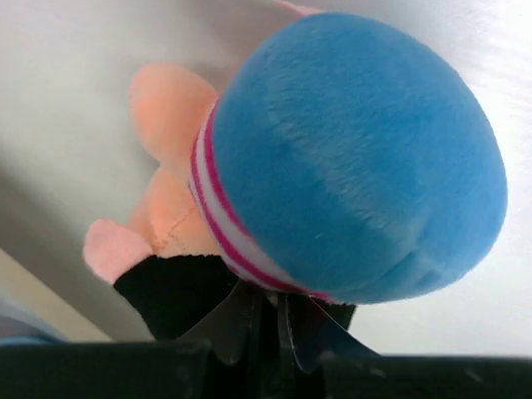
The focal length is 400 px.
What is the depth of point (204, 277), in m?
0.142
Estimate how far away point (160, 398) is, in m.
0.031
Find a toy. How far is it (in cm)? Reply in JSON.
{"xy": [342, 172], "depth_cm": 8.2}
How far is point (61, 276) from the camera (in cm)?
29.8
